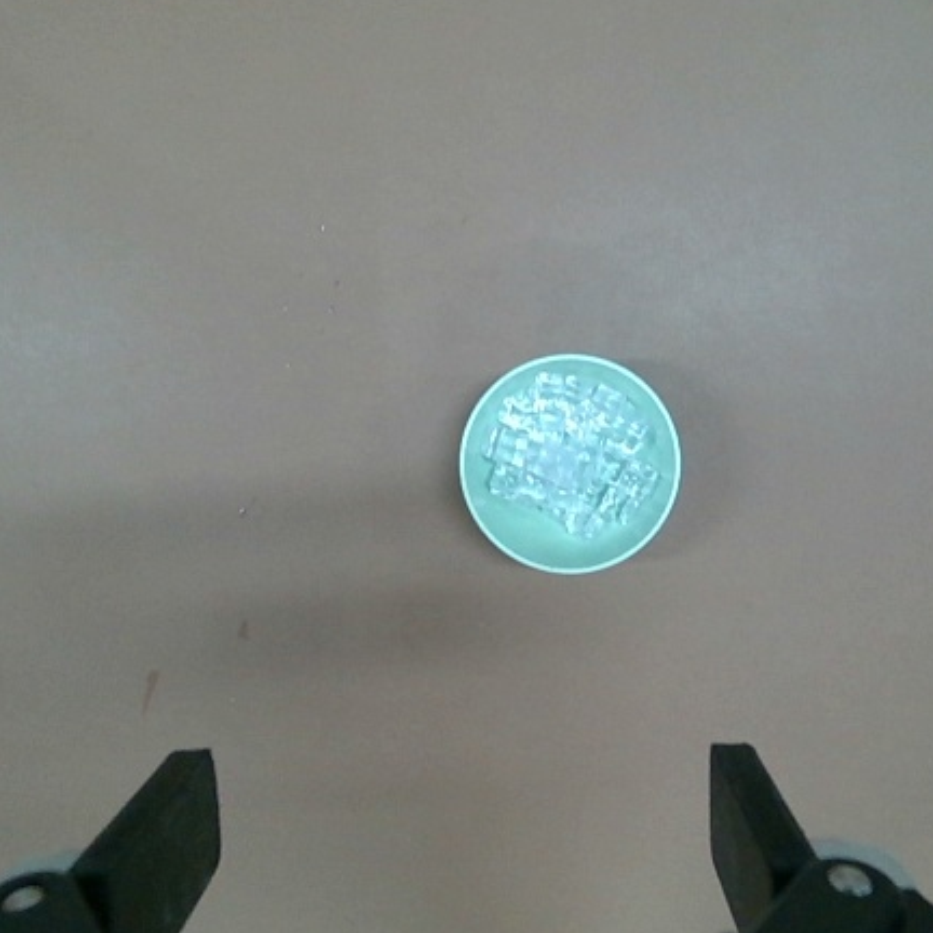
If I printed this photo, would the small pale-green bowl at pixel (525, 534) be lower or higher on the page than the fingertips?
Higher.
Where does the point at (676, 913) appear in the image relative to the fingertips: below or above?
Below.
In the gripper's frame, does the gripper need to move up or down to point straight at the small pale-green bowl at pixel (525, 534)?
Down.
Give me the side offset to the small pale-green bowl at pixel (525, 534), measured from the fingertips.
Right by 19 mm.
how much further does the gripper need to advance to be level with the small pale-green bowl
374 mm.
